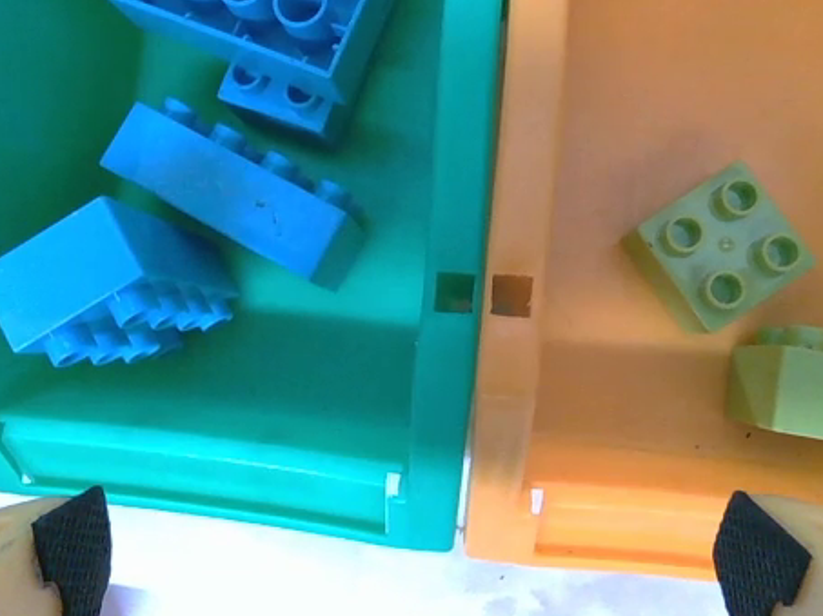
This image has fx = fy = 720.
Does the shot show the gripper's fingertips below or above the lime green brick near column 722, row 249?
below
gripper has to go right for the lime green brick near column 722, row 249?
yes
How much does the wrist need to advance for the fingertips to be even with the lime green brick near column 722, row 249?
87 mm
